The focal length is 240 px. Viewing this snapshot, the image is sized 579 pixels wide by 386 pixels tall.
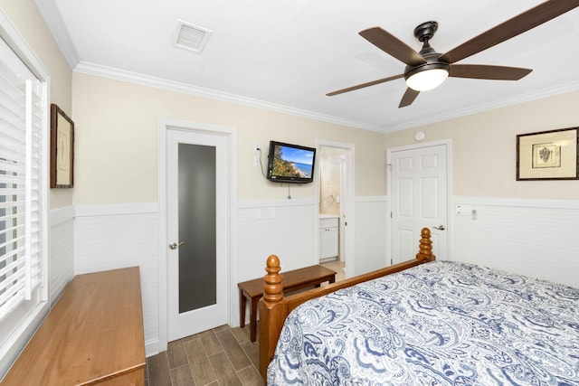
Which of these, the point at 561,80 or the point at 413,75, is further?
the point at 561,80

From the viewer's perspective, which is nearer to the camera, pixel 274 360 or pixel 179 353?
pixel 274 360

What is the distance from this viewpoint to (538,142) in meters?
2.48

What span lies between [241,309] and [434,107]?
10.5 feet

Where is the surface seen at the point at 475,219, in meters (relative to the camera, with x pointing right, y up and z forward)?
(2.24, -0.32, 2.95)

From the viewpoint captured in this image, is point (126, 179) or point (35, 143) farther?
point (126, 179)

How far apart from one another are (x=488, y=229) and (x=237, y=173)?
293 centimetres

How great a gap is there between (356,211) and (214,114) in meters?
2.34

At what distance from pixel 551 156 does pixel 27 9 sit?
4.05 meters

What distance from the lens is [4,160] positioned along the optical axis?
1.02 metres

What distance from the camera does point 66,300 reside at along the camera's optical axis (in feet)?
4.72

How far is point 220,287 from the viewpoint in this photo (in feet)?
8.48

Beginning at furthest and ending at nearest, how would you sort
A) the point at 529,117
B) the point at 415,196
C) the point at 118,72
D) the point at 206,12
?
the point at 415,196, the point at 529,117, the point at 118,72, the point at 206,12

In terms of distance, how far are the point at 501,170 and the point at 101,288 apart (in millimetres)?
3879

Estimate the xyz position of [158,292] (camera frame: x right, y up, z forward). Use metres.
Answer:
(-1.17, -0.89, 2.20)

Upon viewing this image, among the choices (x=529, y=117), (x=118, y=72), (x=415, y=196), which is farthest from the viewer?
(x=415, y=196)

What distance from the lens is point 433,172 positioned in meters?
3.34

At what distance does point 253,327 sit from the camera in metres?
2.34

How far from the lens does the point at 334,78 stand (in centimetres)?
217

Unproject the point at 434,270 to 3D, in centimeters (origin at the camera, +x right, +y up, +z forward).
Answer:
(125, -67, 210)

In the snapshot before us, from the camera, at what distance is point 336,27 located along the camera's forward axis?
1.50 meters

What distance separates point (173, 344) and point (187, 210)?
1262mm

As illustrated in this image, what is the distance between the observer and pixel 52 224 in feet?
4.73
